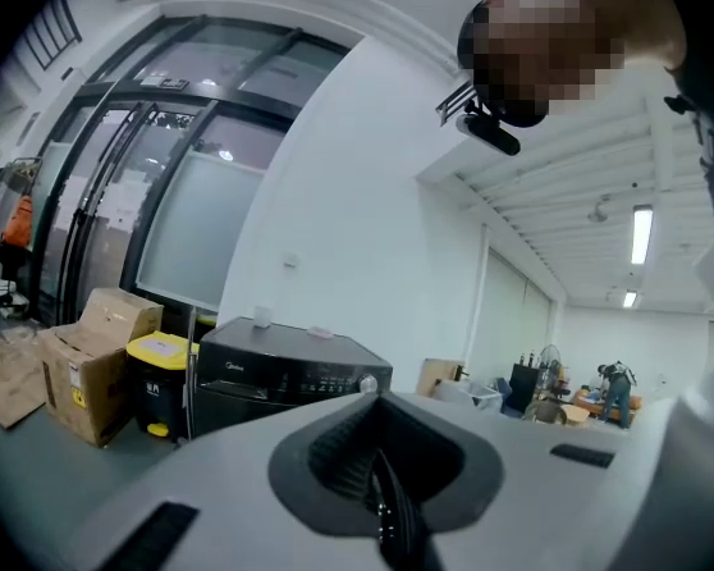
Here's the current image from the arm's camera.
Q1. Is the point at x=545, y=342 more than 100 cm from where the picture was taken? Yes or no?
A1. yes

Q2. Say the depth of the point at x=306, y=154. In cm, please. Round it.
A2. about 129 cm

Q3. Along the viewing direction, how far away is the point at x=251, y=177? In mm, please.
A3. about 1435 mm

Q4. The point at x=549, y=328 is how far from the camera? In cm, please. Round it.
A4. about 324 cm

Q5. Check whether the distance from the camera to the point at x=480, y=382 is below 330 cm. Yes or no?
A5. yes

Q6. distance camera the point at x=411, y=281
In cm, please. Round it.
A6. about 158 cm

